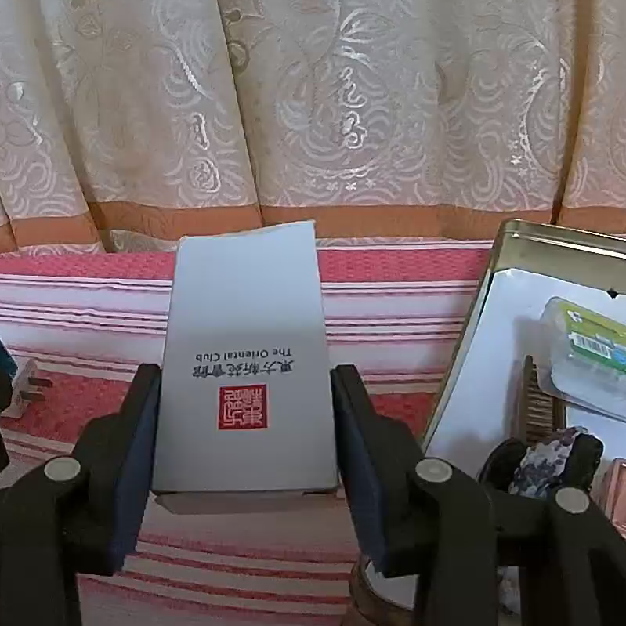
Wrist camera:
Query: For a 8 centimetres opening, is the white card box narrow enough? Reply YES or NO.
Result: YES
